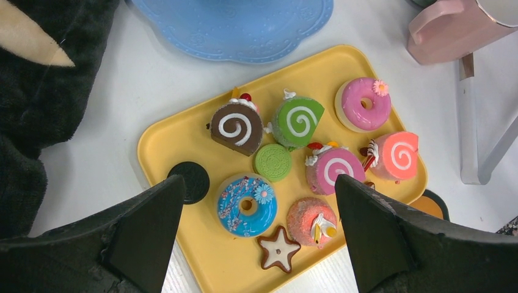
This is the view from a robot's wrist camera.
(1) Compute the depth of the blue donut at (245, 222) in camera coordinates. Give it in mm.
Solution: 268mm
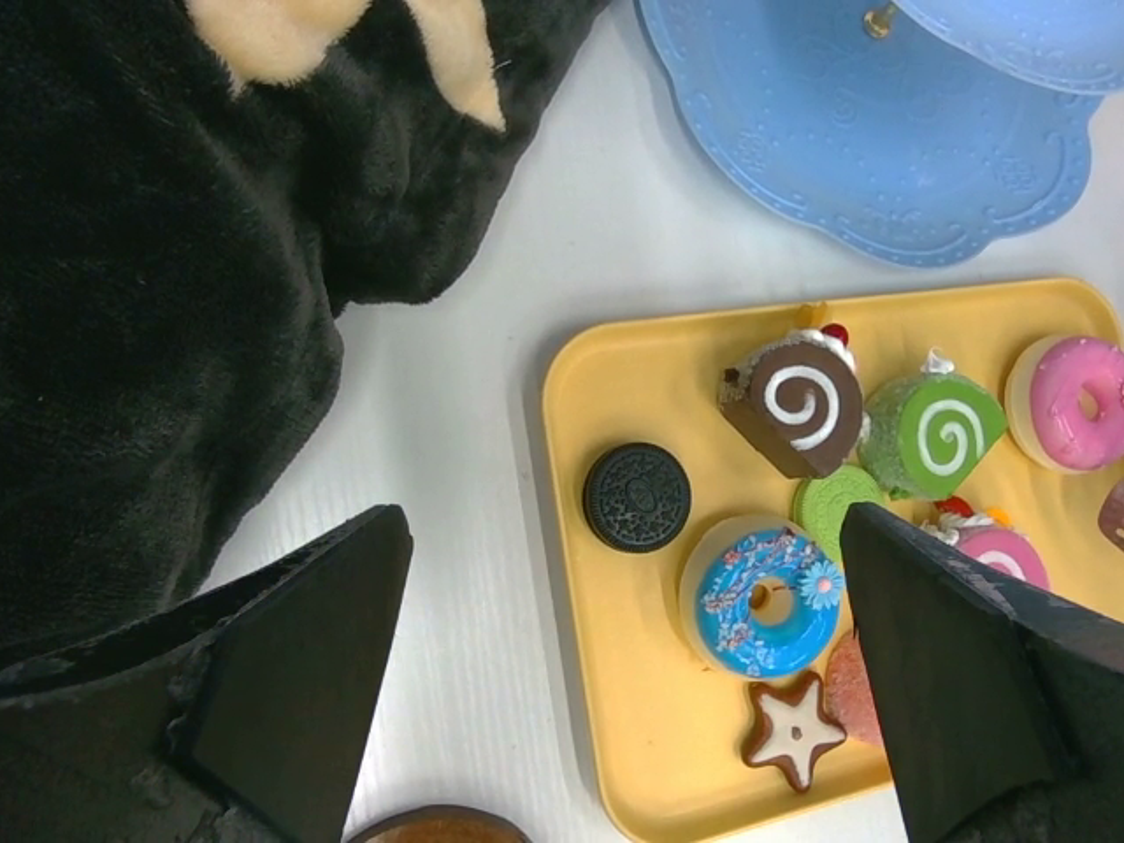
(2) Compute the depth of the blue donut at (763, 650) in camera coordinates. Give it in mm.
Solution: 307mm
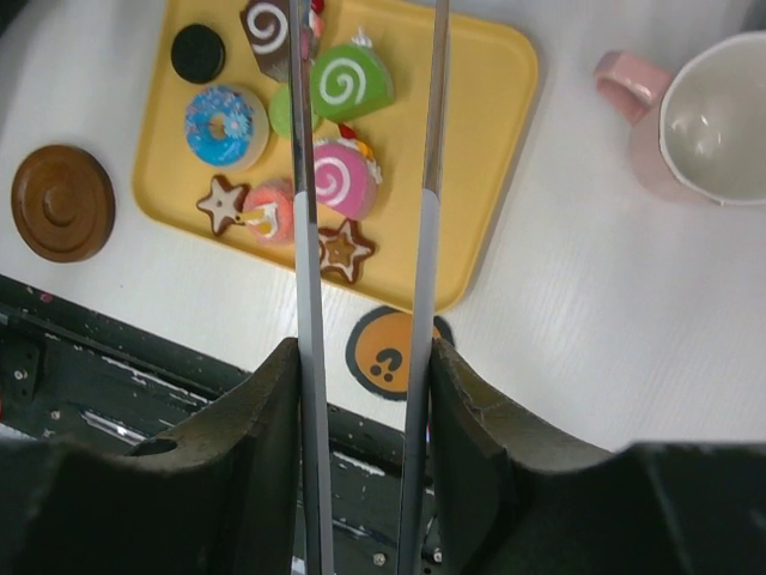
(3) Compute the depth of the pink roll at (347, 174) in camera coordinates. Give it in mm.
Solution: 384mm
